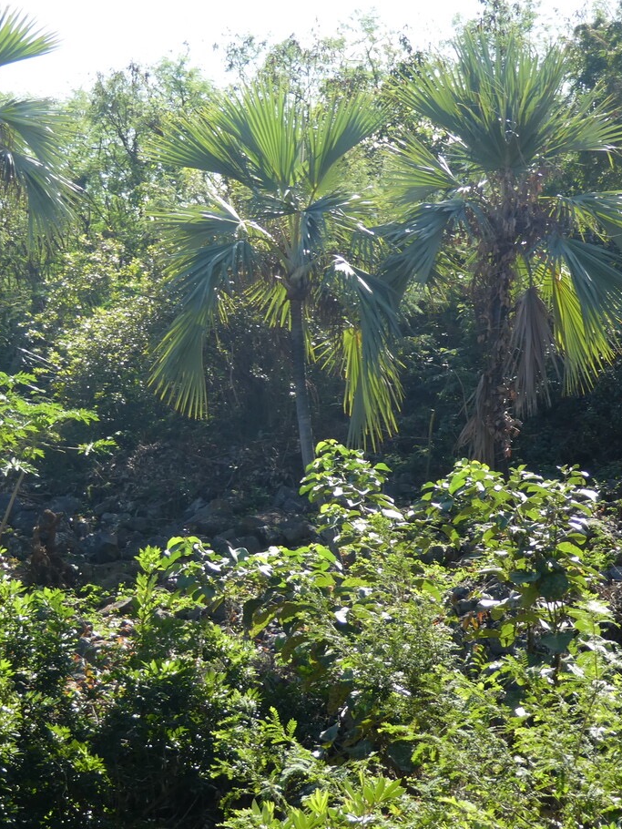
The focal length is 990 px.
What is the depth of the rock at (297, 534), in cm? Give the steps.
Endpoints: (279, 532), (315, 532)
Physical span ≈ 36.8 cm
Span in the image = 315 - 279 = 36 px
Distance from the camera = focal length · physical span / span in the image = 990 · 36.8 / 36 = 1012.0 cm
